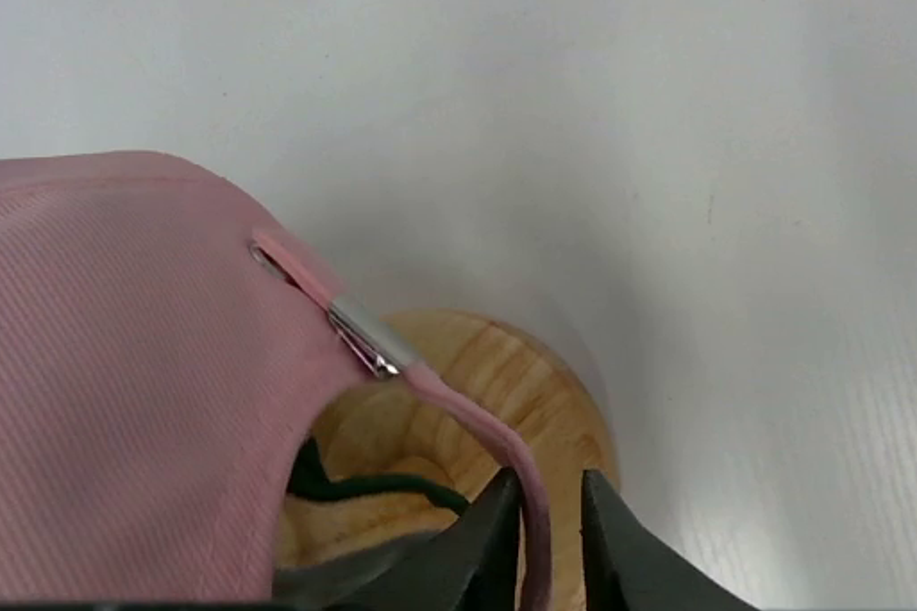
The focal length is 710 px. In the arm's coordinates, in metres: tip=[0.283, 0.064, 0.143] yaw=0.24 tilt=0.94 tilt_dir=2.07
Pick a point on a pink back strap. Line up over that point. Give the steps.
Pink back strap: pixel (537, 522)
Spot straight below the gripper: (667, 436)
Error right in the picture ≈ 0.003 m
Error up in the picture ≈ -0.008 m
Picture right, in the arm's axes = (cos(yaw), sin(yaw)) = (cos(0.24), sin(0.24)) = (0.971, 0.238)
Picture up, in the arm's axes = (-sin(yaw), cos(yaw)) = (-0.238, 0.971)
Move = error right × picture right + error up × picture up = 0.003 × (0.971, 0.238) + (-0.008) × (-0.238, 0.971) = (0.005, -0.007) m
Goal = tip + move = (0.283, 0.064) + (0.005, -0.007) = (0.288, 0.057) m
Distance to move = √(0.005² + (-0.007)²) = 0.009 m
Lined up to begin with (within 0.02 m)? 0.009 < 0.02, so yes
